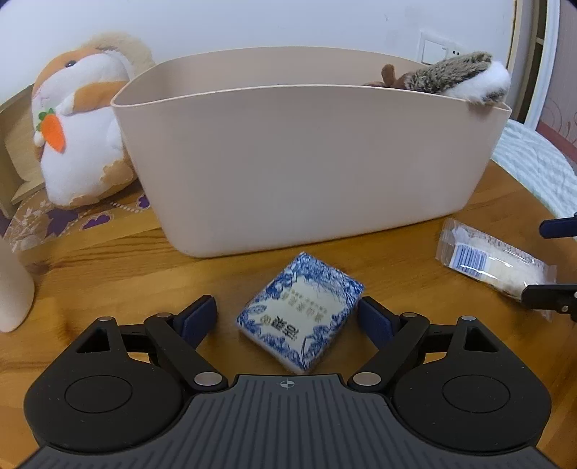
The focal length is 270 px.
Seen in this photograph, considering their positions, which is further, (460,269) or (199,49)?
(199,49)

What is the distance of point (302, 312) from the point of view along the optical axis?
0.460 feet

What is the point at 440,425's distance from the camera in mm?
39

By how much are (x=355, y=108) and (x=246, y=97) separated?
0.167 ft

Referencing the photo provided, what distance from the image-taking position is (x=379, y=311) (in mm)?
116

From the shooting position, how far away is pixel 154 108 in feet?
0.313

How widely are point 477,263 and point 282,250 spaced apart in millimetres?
154

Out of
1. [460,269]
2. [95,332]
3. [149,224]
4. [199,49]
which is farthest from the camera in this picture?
[199,49]

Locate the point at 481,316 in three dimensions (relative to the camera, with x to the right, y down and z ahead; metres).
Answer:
(0.141, 0.058, 0.152)

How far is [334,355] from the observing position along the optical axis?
0.463 ft

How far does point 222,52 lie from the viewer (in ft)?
0.773

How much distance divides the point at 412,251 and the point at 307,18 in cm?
37.2

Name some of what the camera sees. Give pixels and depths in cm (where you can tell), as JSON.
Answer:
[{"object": "carrot", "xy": [53, 133]}, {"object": "beige container", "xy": [307, 158], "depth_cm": 13.3}, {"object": "grey-and-white furry toy", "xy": [465, 77], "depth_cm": 11.5}, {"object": "clear plastic packet", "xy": [494, 259]}, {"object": "blue-and-white patterned box", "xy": [301, 312], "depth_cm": 14.1}, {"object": "wooden desk", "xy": [108, 259], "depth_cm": 18.5}]

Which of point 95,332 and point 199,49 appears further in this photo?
point 199,49

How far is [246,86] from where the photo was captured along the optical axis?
0.270m

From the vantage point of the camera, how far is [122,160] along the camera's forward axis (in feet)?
0.649

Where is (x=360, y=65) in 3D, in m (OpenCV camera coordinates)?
(0.089, -0.212, 0.277)

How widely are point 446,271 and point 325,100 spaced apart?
0.157m
